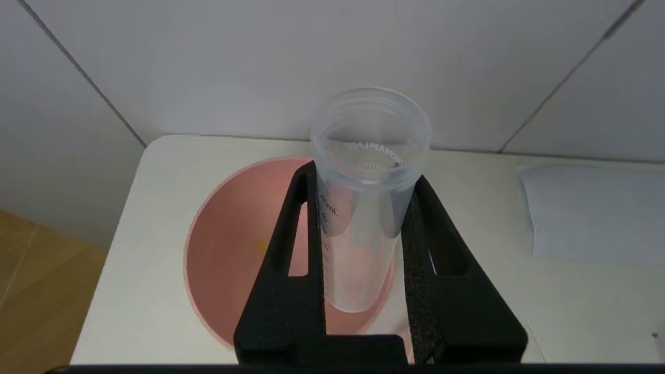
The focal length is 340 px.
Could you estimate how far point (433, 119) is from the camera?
0.32m

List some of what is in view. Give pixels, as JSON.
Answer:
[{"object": "emptied tube", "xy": [363, 207]}]

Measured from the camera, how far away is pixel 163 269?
305 mm

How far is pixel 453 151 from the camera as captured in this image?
0.37 meters

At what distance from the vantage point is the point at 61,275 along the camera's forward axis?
1.02 m

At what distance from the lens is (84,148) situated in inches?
15.31

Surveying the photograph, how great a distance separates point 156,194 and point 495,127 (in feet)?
1.14

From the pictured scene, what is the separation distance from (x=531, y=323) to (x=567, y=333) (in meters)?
0.03

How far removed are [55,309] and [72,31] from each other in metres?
1.08

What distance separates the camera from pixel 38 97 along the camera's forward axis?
30.5 centimetres

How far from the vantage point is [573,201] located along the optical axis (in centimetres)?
34.0

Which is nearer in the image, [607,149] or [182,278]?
[182,278]

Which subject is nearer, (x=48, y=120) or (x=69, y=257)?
(x=48, y=120)

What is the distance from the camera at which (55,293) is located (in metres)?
1.00

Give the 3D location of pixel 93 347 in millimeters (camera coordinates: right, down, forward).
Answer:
(-198, 137, 278)

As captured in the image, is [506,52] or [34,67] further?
[34,67]

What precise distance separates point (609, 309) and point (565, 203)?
0.334 feet

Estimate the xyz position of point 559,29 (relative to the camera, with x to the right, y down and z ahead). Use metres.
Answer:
(0.158, -0.106, 0.228)
